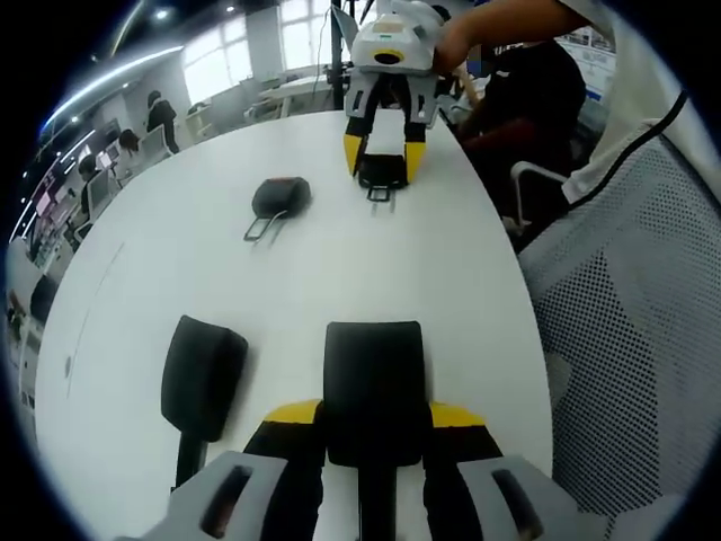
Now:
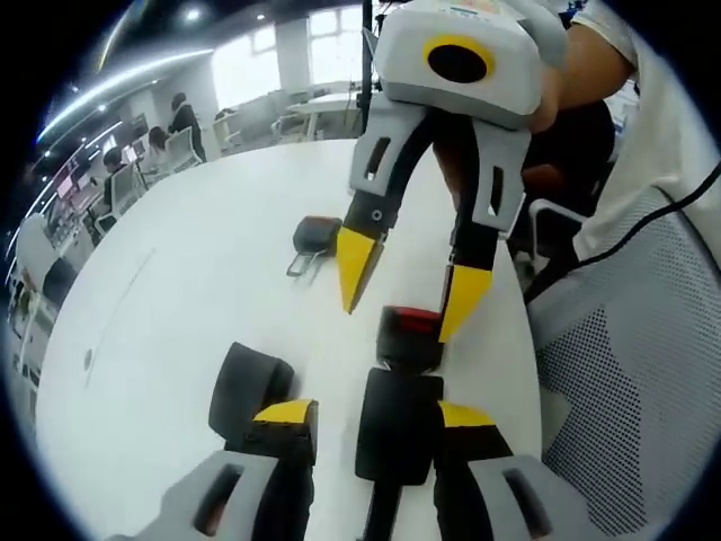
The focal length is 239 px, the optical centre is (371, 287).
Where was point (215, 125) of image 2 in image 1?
[188, 120]
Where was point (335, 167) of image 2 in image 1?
[302, 137]
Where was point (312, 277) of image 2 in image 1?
[272, 240]
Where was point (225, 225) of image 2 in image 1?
[190, 205]
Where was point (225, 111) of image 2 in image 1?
[198, 105]
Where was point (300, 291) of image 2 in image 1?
[259, 255]
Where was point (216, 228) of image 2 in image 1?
[181, 209]
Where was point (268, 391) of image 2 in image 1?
[218, 366]
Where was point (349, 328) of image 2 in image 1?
[311, 289]
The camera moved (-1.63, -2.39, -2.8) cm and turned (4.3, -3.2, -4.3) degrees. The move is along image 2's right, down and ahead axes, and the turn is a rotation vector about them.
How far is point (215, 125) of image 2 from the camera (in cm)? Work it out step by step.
In image 1: (188, 120)
Lens distortion: too large to triangulate
Depth ≈ 233.6 cm
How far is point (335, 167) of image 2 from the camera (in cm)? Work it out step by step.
In image 1: (302, 137)
Lens distortion: too large to triangulate
Depth ≈ 42.5 cm
